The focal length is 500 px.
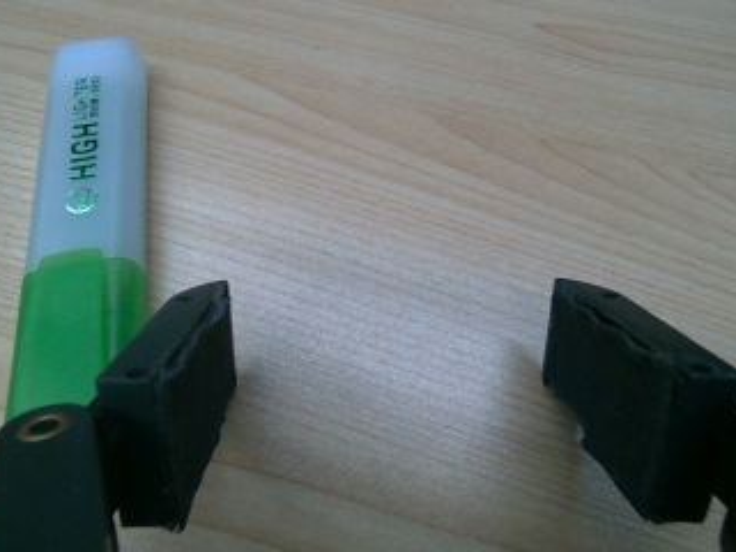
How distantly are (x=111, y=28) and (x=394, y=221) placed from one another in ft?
0.41

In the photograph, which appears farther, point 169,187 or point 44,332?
point 169,187

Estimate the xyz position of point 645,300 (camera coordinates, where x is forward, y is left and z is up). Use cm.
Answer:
(12.2, -6.6, -0.6)

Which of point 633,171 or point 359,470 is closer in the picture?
point 359,470

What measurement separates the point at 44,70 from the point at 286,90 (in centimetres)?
7.9

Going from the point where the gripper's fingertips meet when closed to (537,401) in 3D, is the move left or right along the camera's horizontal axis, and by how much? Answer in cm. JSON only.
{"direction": "right", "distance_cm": 3.2}

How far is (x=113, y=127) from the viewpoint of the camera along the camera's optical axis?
0.410 ft

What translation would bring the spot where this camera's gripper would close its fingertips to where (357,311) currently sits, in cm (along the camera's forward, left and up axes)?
(0.5, 0.6, -0.2)

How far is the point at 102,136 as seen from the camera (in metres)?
0.12

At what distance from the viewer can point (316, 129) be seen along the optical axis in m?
0.15

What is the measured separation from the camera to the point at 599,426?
3.05 inches

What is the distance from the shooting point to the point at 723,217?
5.29 inches

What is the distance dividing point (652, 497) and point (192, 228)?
0.362 ft

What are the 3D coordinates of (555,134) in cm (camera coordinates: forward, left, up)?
(14.7, -5.4, 4.1)

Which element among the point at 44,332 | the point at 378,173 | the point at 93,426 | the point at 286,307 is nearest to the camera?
the point at 93,426

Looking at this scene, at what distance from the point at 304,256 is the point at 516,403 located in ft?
0.20

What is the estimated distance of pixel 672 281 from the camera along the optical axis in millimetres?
124

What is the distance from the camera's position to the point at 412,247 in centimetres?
12.7

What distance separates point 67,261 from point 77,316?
0.01 meters

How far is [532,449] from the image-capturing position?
103 millimetres

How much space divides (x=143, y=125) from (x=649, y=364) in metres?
0.13

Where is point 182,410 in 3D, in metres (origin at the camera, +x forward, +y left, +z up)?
(0.067, 0.025, -0.018)

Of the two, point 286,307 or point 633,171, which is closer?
point 286,307

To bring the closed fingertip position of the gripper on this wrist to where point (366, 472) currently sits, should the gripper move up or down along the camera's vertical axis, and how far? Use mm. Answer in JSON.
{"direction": "down", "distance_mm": 33}

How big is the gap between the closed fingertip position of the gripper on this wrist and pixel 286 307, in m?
0.02

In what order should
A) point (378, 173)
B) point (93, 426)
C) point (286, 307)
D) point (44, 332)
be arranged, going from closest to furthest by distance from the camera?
point (93, 426) < point (44, 332) < point (286, 307) < point (378, 173)

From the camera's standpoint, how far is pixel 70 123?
0.407 feet
